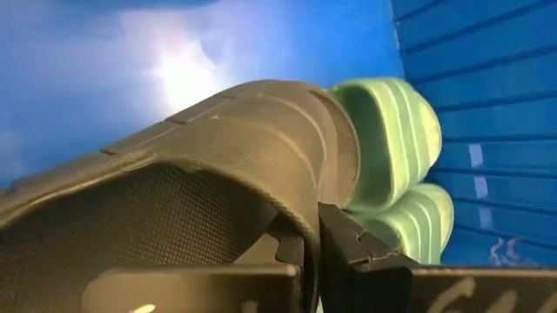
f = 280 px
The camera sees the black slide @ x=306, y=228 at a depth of 3.0 in.
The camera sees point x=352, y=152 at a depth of 7.0 in.
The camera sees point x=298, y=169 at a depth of 3.8 in.
